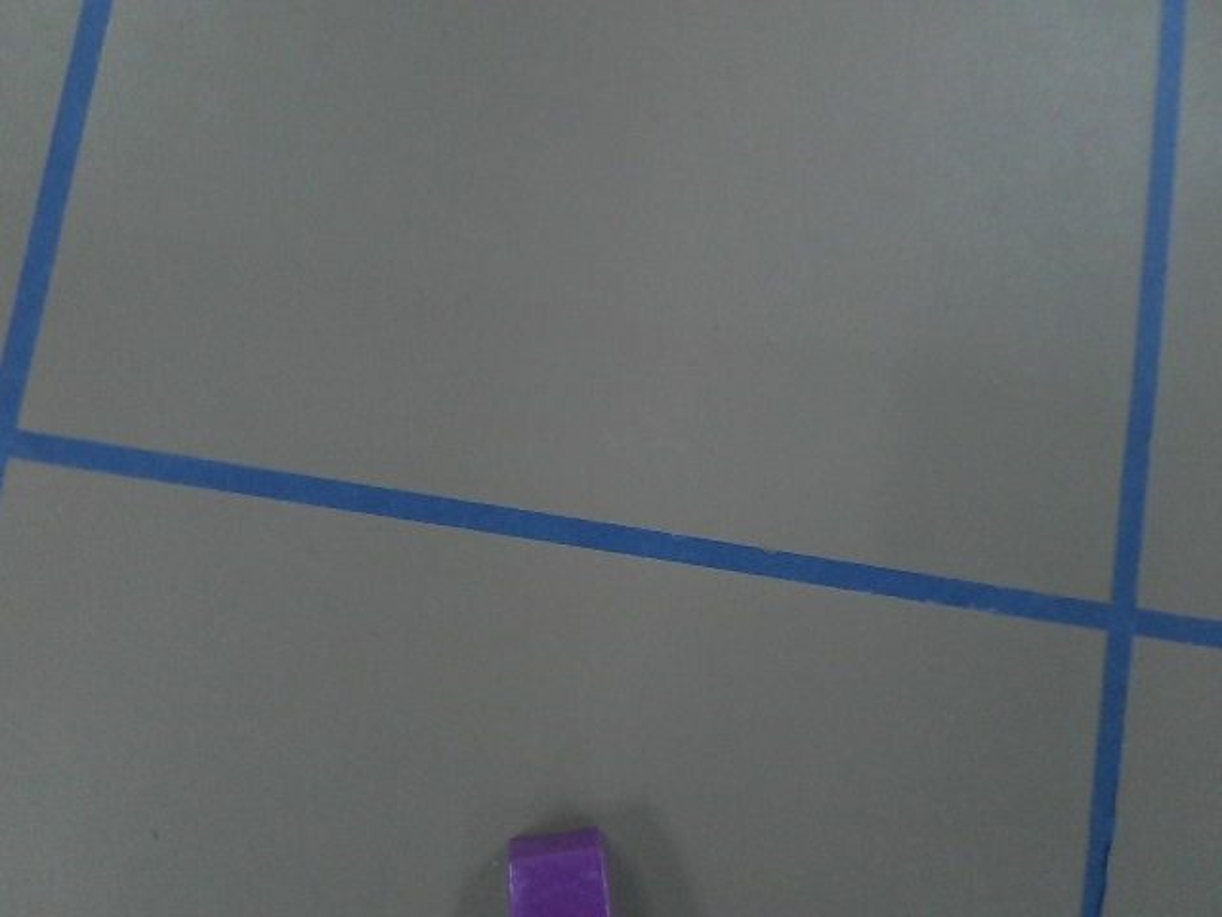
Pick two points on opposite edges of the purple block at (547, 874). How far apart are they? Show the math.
Real size ≈ 3.3 cm
Edges: (508, 877), (605, 871)
Size in pixels = √((605 − 508)² + (877 − 871)²) = 97 px
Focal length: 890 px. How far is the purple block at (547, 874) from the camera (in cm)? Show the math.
Depth = focal length × real size ÷ size in pixels = 890 × 3.3 ÷ 97 = 30.3 cm
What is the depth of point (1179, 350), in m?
0.37
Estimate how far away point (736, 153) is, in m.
0.36
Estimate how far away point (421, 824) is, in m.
0.33
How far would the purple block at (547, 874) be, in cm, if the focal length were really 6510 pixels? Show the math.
Depth = focal length × real size ÷ size in pixels = 6510 × 3.3 ÷ 97 = 221.5 cm
